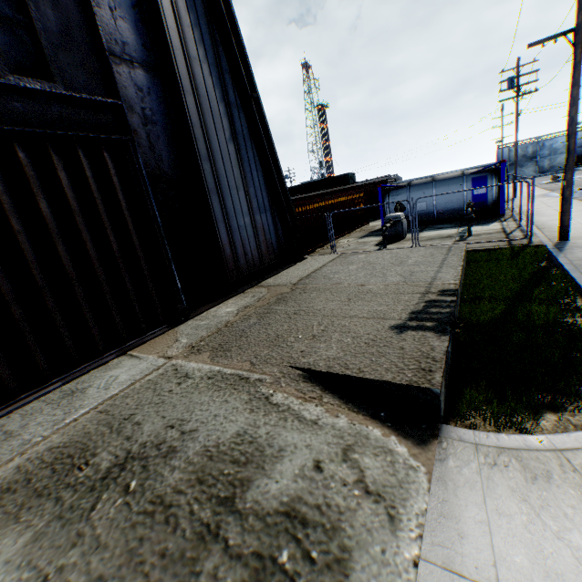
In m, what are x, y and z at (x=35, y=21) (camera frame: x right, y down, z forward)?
(-4.48, -4.72, 5.11)

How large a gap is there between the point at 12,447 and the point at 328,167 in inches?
3259

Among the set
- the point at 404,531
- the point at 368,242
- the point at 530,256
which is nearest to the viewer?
the point at 404,531

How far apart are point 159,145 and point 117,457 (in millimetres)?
6896

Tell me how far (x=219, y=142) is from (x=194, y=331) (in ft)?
19.5

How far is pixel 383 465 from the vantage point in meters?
3.02

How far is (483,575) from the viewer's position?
2138mm

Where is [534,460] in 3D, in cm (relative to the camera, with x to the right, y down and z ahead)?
(240, 167, 288)

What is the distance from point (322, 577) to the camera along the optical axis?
7.19 feet

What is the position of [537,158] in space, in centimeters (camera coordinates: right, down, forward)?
(4233, -2279, 5010)

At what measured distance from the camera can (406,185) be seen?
19.0 metres

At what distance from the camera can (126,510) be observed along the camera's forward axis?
8.63 feet

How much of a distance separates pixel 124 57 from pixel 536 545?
10.1m

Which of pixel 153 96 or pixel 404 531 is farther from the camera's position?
pixel 153 96

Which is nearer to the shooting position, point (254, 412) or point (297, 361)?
point (254, 412)

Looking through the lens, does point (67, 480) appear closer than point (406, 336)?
Yes

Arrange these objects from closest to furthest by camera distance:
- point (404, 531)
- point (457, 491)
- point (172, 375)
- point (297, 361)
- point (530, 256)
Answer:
1. point (404, 531)
2. point (457, 491)
3. point (297, 361)
4. point (172, 375)
5. point (530, 256)

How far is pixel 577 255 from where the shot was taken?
8166 mm

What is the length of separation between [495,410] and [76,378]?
22.1 feet

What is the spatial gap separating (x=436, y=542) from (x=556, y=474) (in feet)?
4.46

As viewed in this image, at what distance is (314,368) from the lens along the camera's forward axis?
14.1 feet

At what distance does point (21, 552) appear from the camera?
2.44 meters

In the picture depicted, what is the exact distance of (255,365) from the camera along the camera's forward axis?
184 inches
